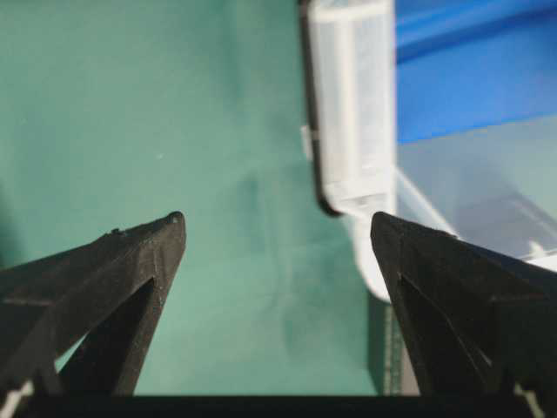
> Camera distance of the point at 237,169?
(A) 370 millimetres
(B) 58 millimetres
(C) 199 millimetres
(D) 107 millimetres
(A)
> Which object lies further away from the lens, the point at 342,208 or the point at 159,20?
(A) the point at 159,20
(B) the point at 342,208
(A)
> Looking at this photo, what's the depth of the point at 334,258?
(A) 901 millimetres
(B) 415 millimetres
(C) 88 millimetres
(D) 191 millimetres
(B)
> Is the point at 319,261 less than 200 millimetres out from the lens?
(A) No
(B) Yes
(A)
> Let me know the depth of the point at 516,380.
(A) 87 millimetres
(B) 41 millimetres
(A)
